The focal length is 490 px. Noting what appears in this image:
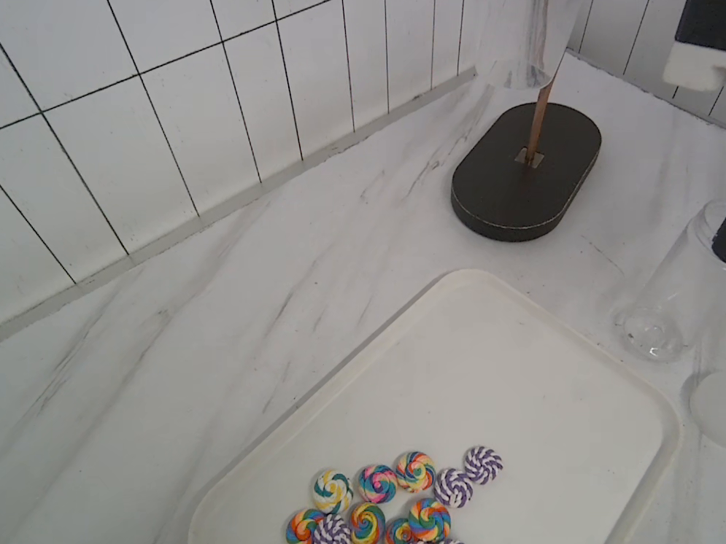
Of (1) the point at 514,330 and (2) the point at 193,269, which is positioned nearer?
(1) the point at 514,330

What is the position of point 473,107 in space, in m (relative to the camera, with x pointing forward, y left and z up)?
(0.603, -0.139, 0.187)

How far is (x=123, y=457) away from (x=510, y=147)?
443 mm

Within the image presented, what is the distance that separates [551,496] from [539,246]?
22.3 centimetres

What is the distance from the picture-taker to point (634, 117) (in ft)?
1.907

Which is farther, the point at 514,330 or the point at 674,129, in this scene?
the point at 674,129

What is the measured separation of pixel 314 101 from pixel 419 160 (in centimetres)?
12.9

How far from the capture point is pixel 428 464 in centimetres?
33.2

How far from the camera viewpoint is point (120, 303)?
44.4 cm

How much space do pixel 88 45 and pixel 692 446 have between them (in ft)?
1.734

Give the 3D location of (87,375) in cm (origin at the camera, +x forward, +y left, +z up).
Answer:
(40.2, 21.3, -7.7)

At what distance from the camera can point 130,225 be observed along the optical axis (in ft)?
1.603

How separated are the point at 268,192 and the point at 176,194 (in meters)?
0.089

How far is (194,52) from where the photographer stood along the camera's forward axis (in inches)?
17.70

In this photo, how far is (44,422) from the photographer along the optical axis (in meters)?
0.378

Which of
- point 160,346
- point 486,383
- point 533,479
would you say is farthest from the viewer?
point 160,346

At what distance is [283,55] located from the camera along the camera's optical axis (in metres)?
0.504

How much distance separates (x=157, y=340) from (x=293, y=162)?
0.820ft

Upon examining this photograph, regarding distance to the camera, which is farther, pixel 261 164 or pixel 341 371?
pixel 261 164

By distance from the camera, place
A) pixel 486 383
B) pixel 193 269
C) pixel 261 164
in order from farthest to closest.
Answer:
pixel 261 164 → pixel 193 269 → pixel 486 383

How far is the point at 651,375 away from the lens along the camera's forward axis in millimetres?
373

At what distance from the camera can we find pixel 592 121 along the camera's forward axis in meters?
0.547

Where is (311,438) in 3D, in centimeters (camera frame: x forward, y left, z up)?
(35.3, 3.5, -11.3)
